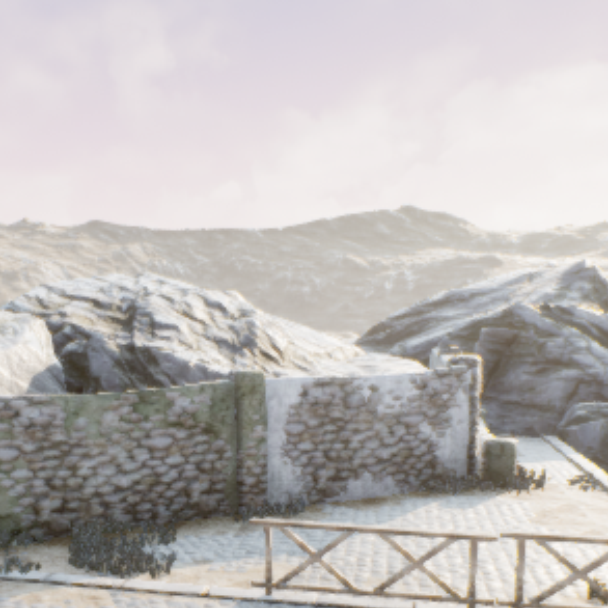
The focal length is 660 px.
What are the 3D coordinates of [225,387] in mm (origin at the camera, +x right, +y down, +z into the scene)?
(-1742, 1835, 14395)

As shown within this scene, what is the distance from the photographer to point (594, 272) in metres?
34.4

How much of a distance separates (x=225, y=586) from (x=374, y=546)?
3.37 meters

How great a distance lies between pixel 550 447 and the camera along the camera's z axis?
22.7 m

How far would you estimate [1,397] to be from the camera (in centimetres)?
1225

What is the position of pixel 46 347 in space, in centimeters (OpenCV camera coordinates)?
(-691, 113, 1714)

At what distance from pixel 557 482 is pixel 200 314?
12.9 meters

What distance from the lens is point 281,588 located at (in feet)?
31.5

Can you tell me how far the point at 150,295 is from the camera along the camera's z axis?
2443 cm

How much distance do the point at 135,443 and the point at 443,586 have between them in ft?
22.8

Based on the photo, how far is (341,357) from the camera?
30.0 metres

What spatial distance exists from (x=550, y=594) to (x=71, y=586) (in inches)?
285

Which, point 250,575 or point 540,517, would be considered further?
point 540,517

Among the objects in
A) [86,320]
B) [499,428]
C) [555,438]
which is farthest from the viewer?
[499,428]

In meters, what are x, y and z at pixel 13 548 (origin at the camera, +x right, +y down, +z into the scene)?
(-5.70, 4.76, 11.73)

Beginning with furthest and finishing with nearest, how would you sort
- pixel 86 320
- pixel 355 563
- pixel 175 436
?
pixel 86 320, pixel 175 436, pixel 355 563

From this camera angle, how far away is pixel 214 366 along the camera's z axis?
692 inches

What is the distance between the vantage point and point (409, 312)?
125 ft

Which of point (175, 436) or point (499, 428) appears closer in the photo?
point (175, 436)

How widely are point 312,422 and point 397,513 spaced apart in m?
2.77

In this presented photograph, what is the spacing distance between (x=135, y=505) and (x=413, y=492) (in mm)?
7012

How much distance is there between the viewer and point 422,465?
16707 mm

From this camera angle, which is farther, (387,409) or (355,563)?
(387,409)
